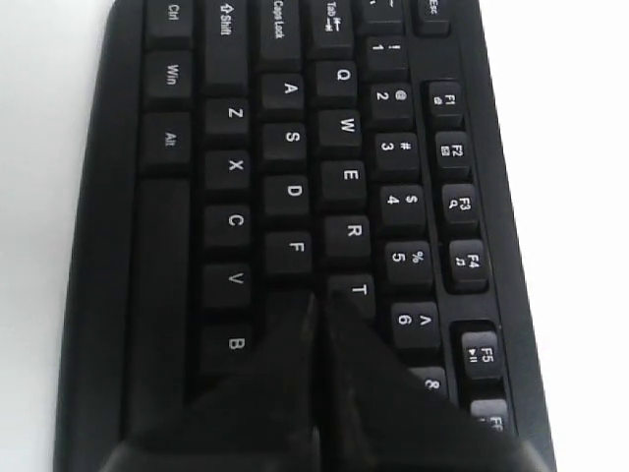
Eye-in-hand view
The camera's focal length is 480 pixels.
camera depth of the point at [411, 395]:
7.1 centimeters.
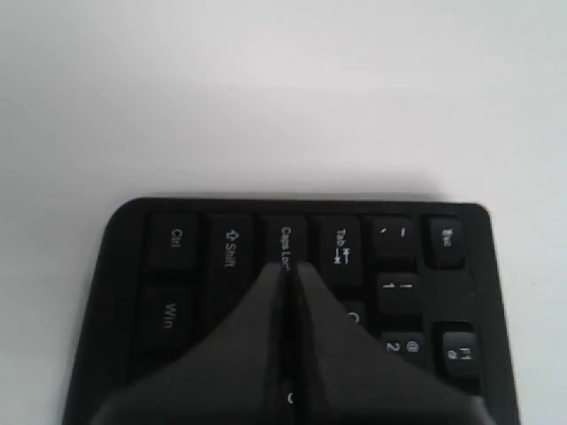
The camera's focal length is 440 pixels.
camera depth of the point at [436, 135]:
19.4 centimeters.
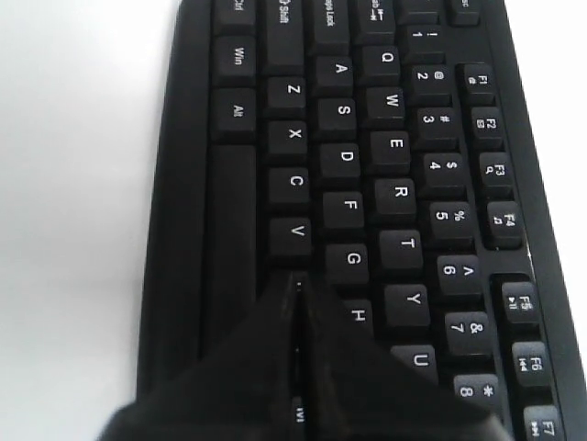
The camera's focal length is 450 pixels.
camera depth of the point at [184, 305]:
15.0 centimeters.
